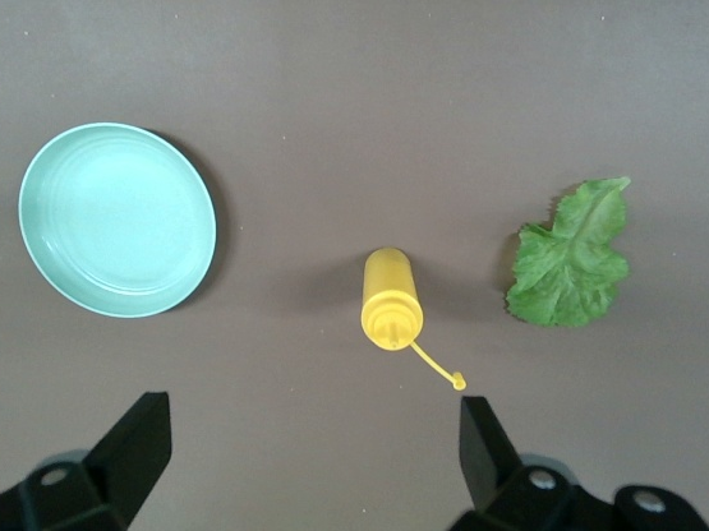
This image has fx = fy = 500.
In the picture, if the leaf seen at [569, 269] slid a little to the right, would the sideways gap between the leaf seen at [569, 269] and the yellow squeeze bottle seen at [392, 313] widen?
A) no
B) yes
B)

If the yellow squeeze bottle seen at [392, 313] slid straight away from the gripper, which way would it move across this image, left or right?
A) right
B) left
A)

